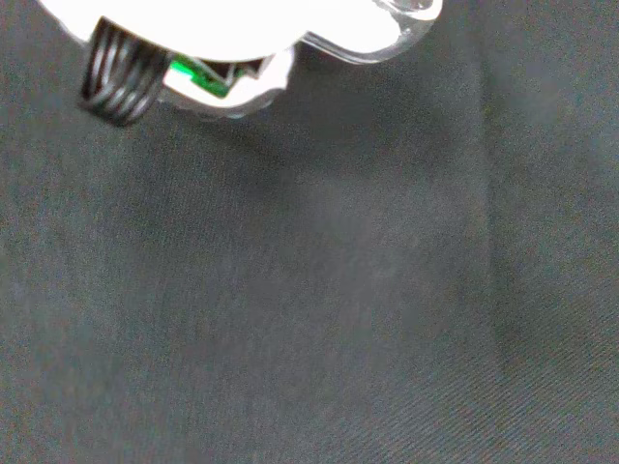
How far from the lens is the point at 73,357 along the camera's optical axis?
9.9 centimetres

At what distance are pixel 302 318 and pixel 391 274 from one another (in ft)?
0.078

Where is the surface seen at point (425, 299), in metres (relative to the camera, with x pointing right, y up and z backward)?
(0.024, -0.014, -0.128)

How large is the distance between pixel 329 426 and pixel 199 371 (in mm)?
26

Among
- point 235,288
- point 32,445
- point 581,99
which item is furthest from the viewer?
point 581,99

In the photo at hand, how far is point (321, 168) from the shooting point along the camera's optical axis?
0.438 feet

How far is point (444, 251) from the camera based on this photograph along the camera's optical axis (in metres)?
0.135

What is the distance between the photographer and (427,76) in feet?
0.520

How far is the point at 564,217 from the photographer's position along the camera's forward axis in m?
0.153

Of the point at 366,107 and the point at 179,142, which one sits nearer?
the point at 179,142

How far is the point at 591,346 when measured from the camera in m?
0.138

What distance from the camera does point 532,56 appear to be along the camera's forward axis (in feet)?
0.585

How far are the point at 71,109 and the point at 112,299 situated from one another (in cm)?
4.1

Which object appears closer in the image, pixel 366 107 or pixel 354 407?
pixel 354 407

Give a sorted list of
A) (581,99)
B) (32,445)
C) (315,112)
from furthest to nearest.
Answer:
(581,99)
(315,112)
(32,445)

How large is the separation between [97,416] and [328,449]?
0.040 m

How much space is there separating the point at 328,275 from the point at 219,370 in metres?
0.030

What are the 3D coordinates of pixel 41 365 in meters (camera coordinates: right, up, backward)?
(-0.044, -0.022, -0.097)

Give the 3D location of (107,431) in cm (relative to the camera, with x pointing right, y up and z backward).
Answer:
(-3.3, -3.2, -9.7)

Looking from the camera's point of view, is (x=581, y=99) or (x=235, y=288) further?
(x=581, y=99)

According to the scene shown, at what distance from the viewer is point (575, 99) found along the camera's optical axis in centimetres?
17.6

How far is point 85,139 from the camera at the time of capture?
117 millimetres

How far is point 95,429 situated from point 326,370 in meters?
0.042
